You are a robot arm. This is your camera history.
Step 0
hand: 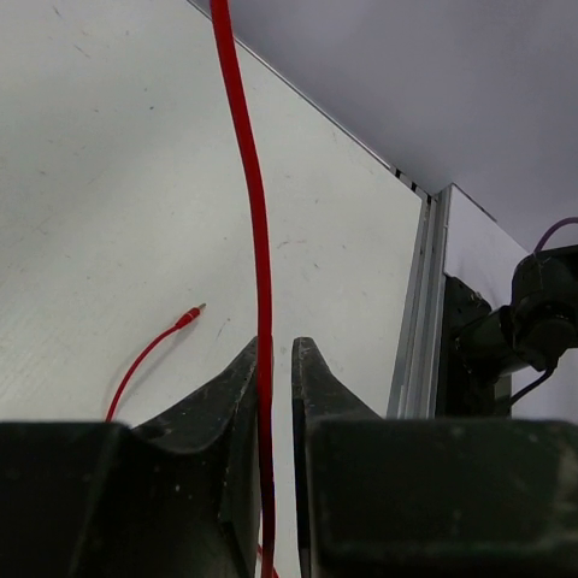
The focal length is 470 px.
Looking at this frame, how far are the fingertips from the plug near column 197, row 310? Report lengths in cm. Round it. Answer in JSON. {"result_cm": 19}
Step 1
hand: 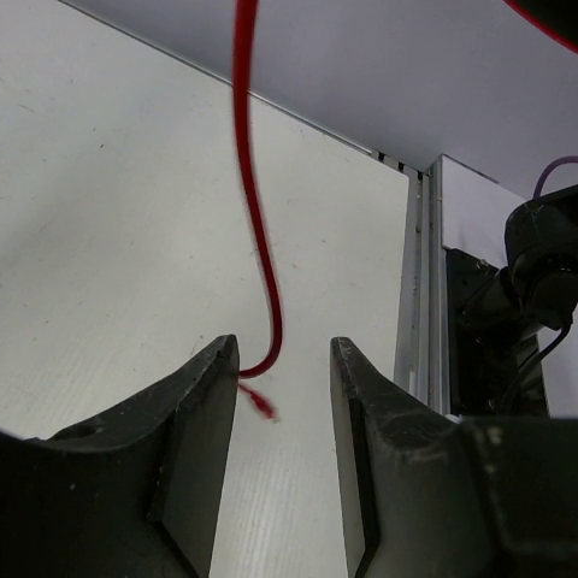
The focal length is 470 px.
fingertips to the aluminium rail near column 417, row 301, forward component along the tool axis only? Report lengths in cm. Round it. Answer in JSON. {"result_cm": 21}
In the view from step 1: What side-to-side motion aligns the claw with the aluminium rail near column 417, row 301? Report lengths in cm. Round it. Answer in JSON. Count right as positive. {"right_cm": 12}
